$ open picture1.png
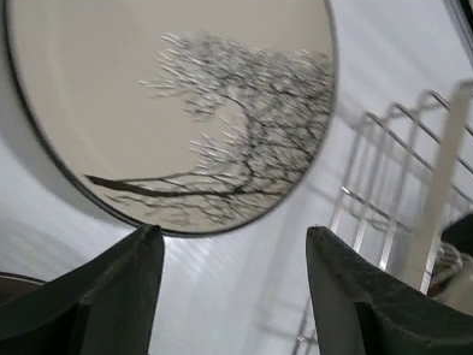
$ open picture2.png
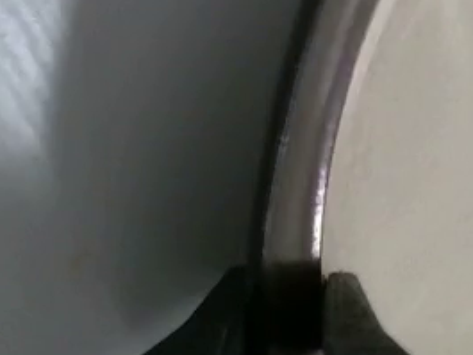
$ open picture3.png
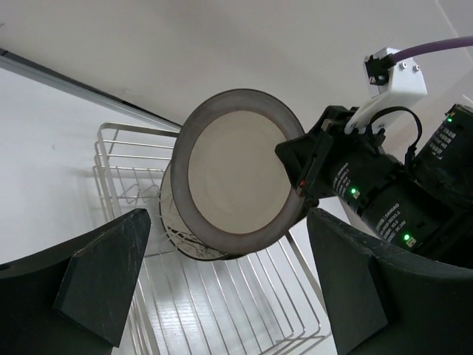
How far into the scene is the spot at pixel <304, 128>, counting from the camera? 83.1cm
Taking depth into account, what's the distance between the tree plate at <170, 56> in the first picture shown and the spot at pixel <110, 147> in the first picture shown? 6.4cm
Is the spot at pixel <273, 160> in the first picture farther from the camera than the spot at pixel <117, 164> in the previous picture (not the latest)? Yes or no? yes
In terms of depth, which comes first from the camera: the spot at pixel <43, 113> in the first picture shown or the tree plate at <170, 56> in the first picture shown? the spot at pixel <43, 113> in the first picture shown
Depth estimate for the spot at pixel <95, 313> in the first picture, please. 8.6cm
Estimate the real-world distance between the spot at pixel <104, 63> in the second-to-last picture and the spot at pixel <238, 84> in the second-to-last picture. 2.8cm
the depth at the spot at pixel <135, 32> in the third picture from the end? 25.7cm
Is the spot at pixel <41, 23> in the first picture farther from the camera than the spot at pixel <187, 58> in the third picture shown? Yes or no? no
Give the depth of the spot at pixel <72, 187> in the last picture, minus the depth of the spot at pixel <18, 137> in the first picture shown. 22.9cm
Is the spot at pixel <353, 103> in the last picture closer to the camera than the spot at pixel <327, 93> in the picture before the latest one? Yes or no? no
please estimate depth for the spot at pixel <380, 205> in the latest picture 23.2cm
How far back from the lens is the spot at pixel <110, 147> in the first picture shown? 25.0cm
